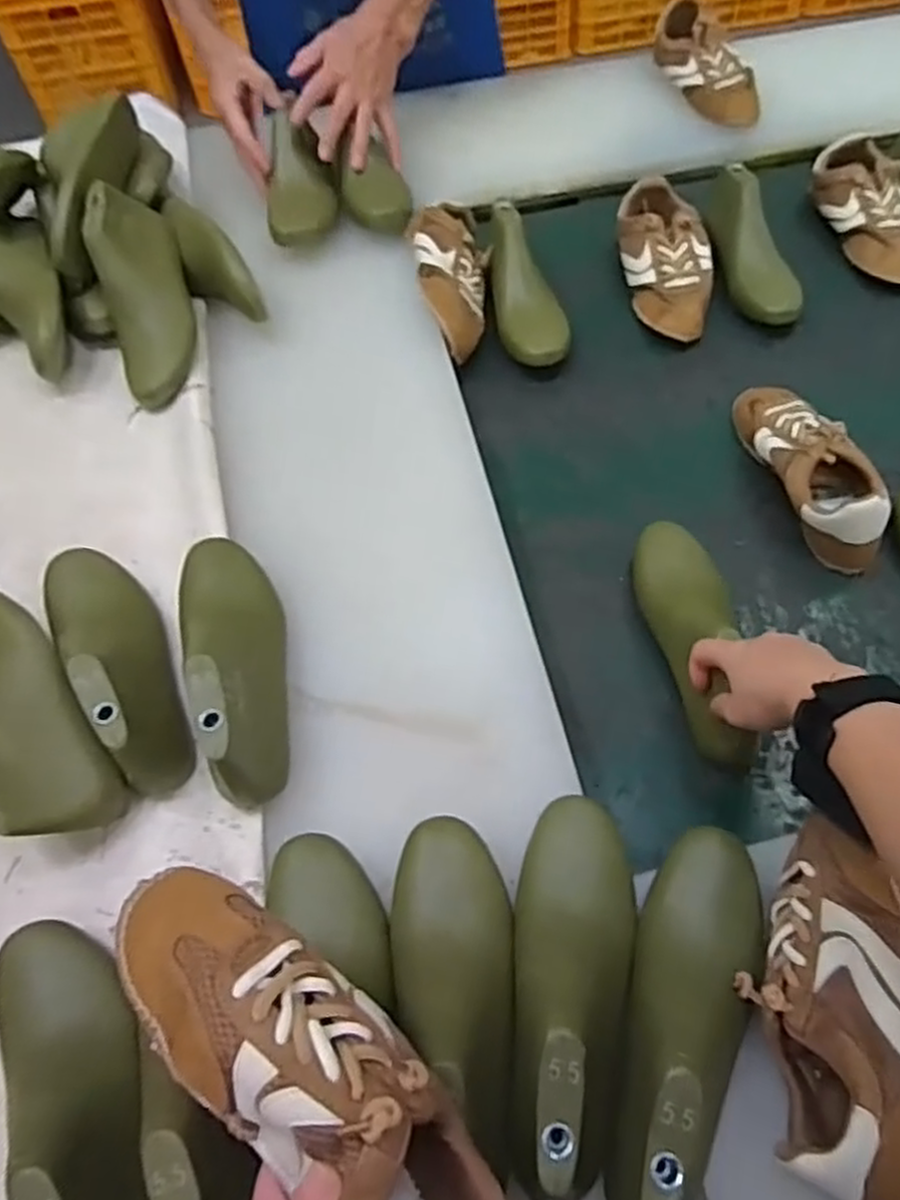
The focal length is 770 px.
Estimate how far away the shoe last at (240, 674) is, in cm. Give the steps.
Edge pixels: (228, 539), (242, 807)
Real span ≈ 20.0 cm
Span in pixels = √((242 − 228)² + (807 − 539)²) = 268 px
Distance from the camera = focal length × real span / span in pixels = 770 × 20.0 / 268 = 57.5 cm
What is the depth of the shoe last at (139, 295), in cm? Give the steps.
Edge pixels: (97, 181), (167, 406)
Real span ≈ 23.2 cm
Span in pixels = √((167 − 97)² + (406 − 181)²) = 236 px
Distance from the camera = focal length × real span / span in pixels = 770 × 23.2 / 236 = 75.7 cm
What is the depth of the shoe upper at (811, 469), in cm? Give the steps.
Edge pixels: (751, 387), (869, 568)
Real span ≈ 20.0 cm
Span in pixels = √((869 − 751)² + (568 − 387)²) = 216 px
Distance from the camera = focal length × real span / span in pixels = 770 × 20.0 / 216 = 71.3 cm
